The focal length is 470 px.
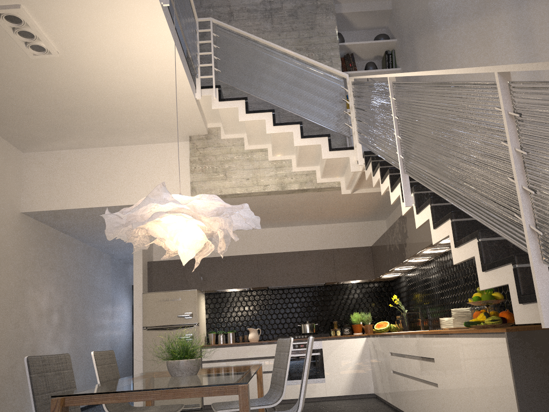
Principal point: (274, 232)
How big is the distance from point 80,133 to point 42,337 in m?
2.83

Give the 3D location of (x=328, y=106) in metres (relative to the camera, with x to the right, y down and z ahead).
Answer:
(0.60, -1.38, 5.23)

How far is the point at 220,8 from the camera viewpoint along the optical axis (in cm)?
654

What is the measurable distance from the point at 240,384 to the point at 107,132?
14.6ft

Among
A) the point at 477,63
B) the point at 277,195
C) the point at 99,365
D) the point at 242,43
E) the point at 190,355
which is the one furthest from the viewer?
the point at 277,195

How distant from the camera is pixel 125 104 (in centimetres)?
525

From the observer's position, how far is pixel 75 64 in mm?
4445

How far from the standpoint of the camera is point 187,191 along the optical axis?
616 centimetres

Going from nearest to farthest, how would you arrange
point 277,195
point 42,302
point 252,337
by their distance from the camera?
point 277,195 → point 42,302 → point 252,337

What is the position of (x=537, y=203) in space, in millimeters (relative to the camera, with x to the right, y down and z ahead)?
(917, -101, 1656)

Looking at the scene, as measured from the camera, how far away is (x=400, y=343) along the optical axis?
506cm

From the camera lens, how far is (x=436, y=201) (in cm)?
290

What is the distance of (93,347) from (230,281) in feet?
9.26

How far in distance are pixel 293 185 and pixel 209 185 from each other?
1.06 m

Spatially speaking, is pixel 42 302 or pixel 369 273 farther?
pixel 369 273

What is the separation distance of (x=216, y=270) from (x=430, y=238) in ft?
12.4

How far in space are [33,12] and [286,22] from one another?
361 centimetres

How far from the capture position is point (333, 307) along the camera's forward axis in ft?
25.1

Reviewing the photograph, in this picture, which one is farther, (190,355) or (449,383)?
(449,383)

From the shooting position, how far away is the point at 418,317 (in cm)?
640

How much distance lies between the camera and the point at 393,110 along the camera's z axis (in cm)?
341

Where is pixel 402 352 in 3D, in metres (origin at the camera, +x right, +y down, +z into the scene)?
(1.35, 1.27, 5.02)

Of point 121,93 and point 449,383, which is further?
point 121,93
